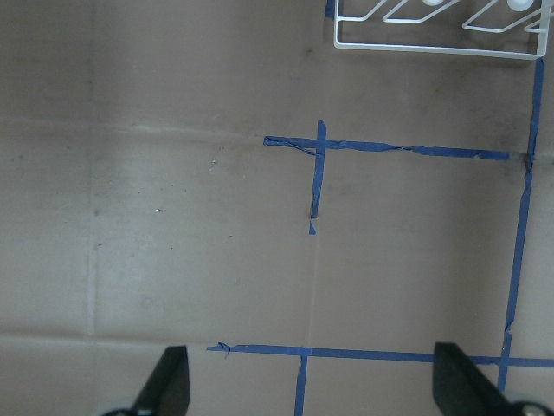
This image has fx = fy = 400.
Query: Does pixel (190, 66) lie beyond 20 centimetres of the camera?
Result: yes
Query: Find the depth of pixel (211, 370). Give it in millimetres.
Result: 473 millimetres
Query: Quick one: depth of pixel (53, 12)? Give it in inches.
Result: 16.9 inches
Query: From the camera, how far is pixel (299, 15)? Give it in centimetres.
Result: 43.5 centimetres
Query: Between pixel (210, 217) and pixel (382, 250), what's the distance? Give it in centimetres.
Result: 19.9 centimetres
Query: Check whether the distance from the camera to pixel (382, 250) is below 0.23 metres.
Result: no
